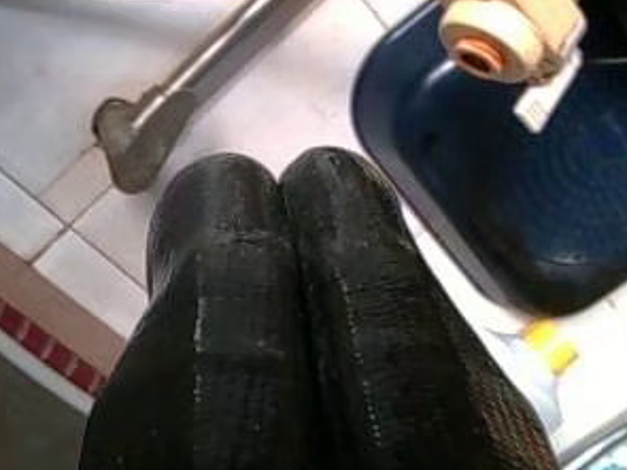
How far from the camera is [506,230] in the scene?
23.76 inches

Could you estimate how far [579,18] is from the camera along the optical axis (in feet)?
1.148

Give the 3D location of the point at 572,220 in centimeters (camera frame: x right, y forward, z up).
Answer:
(17.7, 61.1, 1.2)

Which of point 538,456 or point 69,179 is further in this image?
point 69,179

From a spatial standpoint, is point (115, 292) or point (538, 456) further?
point (115, 292)

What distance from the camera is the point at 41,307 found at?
0.520m

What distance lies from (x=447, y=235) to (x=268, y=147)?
15.0cm

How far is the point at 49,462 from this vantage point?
1.672 ft

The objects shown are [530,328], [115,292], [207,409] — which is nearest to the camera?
[207,409]

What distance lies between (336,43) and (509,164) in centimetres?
13.9

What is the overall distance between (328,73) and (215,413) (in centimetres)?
50.3

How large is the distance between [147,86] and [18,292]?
0.149m

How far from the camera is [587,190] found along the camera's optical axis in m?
0.602

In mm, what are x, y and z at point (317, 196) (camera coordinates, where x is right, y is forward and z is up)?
(0, 91, 4)

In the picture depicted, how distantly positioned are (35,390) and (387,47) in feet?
0.984

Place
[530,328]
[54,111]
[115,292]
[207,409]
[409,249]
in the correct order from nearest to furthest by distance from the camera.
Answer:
1. [207,409]
2. [409,249]
3. [54,111]
4. [115,292]
5. [530,328]

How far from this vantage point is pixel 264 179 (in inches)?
3.97

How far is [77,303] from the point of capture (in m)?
0.569

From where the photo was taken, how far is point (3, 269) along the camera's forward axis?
1.675ft

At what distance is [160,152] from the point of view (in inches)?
18.32

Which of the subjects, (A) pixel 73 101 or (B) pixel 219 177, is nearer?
(B) pixel 219 177

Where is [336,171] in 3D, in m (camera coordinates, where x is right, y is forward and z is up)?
(0.002, 0.096, 0.007)
